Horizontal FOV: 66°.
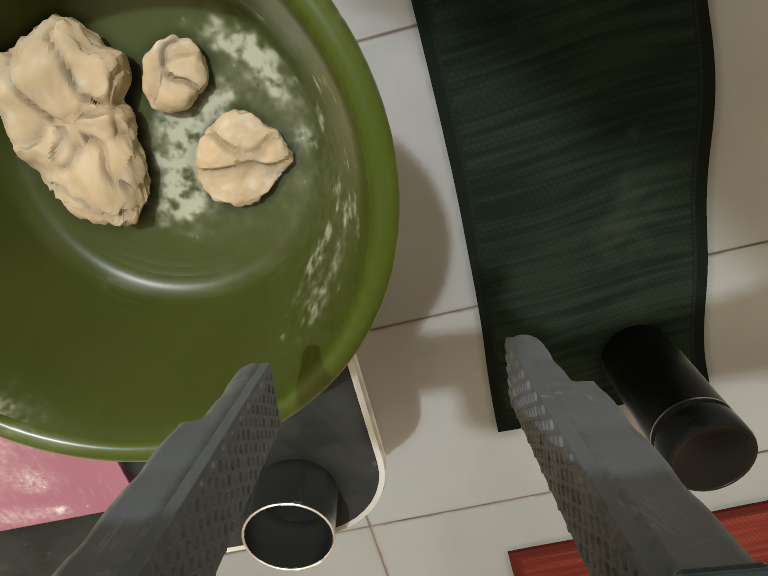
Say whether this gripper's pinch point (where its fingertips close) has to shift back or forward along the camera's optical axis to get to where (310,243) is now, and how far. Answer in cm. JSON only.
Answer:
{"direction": "forward", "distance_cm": 12.7}

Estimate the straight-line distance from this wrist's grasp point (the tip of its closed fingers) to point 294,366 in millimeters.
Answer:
86

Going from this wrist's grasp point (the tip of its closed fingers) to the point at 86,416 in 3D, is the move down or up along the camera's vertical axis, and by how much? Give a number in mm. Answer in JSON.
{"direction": "down", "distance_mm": 31}

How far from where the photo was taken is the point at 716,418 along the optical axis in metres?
0.518

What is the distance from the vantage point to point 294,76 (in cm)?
30.9

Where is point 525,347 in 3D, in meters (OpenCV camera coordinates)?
(0.045, 0.019, 0.187)

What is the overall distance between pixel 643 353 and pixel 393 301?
27.2cm

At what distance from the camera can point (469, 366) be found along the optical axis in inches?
27.62

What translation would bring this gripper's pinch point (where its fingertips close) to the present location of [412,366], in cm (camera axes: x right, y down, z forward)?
(3.1, 6.0, 49.5)

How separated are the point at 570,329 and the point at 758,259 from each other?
213 millimetres

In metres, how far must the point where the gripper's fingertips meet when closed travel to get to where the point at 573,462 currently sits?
0.091

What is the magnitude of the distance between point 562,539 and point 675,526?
822mm

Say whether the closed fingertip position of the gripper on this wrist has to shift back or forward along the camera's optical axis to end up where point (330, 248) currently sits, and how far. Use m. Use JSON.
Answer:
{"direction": "forward", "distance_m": 0.098}

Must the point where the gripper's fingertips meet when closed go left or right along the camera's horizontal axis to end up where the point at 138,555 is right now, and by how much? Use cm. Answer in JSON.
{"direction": "left", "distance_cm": 4.6}

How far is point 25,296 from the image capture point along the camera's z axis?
0.320m

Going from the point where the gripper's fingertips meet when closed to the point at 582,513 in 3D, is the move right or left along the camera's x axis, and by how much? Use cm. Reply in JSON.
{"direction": "right", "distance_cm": 3.7}

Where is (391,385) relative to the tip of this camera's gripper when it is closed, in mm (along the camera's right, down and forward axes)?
(7, 85, 507)

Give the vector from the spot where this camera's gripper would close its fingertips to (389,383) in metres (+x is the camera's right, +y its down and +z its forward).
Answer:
(0.004, 0.082, 0.505)

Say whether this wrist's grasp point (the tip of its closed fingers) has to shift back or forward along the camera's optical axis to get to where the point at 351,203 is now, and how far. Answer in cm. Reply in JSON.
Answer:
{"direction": "forward", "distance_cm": 6.8}

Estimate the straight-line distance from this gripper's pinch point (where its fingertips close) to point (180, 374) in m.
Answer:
0.158
